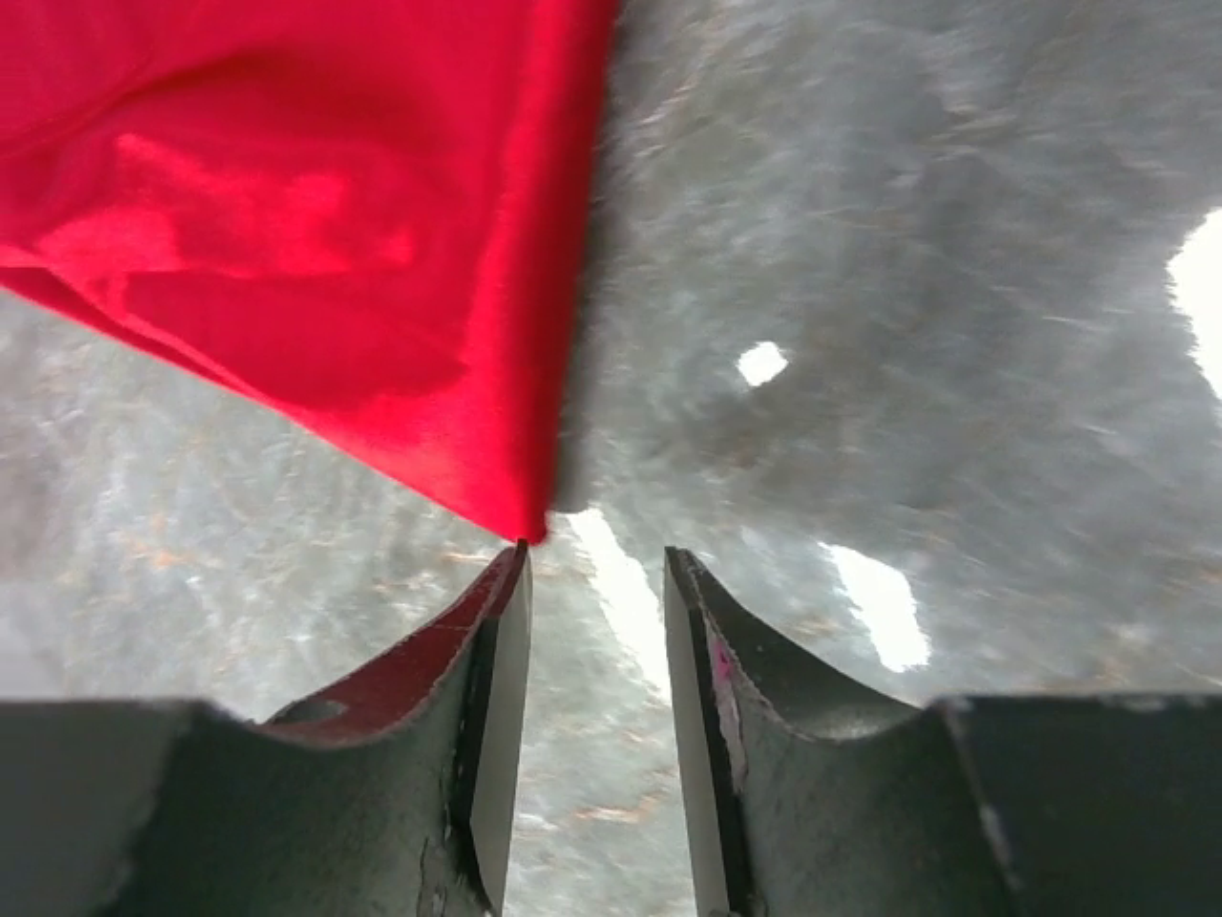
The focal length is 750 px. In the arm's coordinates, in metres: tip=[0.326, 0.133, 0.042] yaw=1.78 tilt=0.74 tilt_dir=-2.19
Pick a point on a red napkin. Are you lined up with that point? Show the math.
Red napkin: at (316, 201)
Going straight down, the gripper lands at: (666, 512)
Offset right in the image ≈ -0.083 m
Offset up in the image ≈ 0.069 m
Image right, in the arm's axes = (cos(yaw), sin(yaw)) = (cos(1.78), sin(1.78)) = (-0.208, 0.978)
Image up, in the arm's axes = (-sin(yaw), cos(yaw)) = (-0.978, -0.208)
Move = offset right · image right + offset up · image up = -0.083 · (-0.208, 0.978) + 0.069 · (-0.978, -0.208) = (-0.050, -0.096) m
Goal = tip + move = (0.326, 0.133) + (-0.050, -0.096) = (0.276, 0.037) m
Distance to move = √((-0.050)² + (-0.096)²) = 0.108 m
Lined up (within 0.02 m)? 0.108 ≥ 0.02, so no
